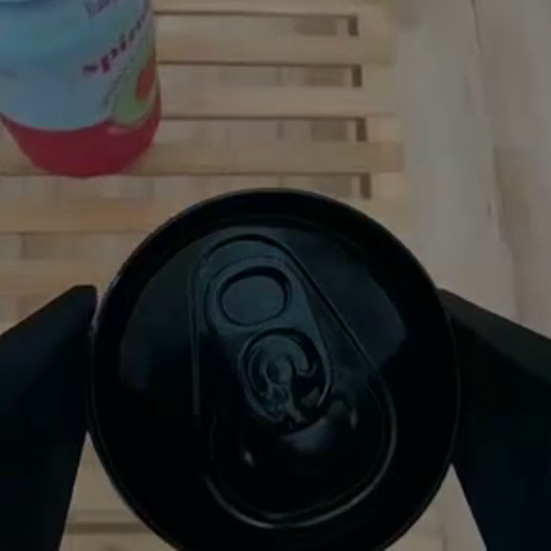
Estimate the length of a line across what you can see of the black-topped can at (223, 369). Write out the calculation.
Physical span ≈ 5.4 cm
Opposite edges: (93, 371), (454, 367)
Apparent span = √((454 - 93)² + (371 - 367)²) = 361 px
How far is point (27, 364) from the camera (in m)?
0.074
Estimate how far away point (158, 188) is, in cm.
26.4
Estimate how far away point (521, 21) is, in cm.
49.1
